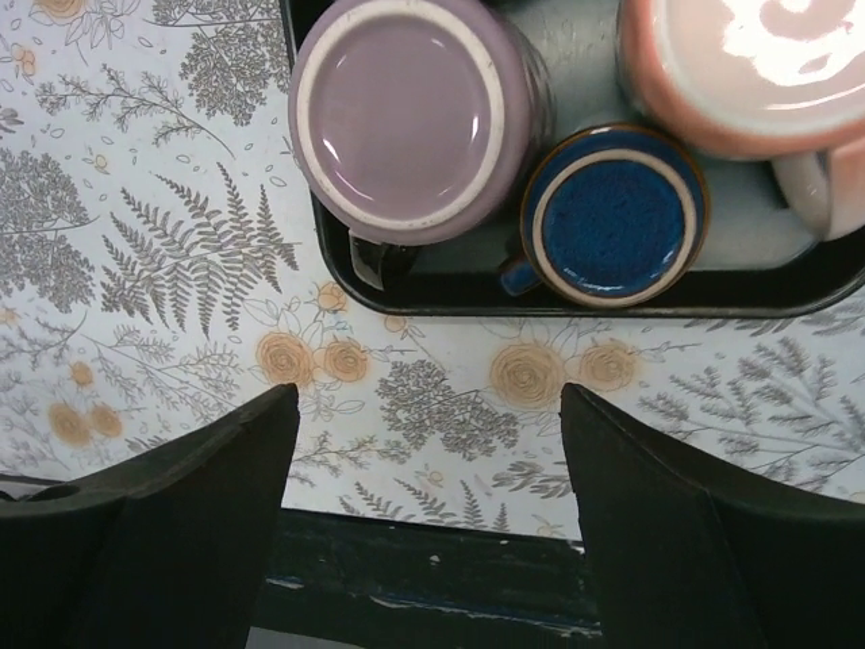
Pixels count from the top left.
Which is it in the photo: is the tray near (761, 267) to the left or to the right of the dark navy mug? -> Right
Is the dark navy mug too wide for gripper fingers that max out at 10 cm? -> No
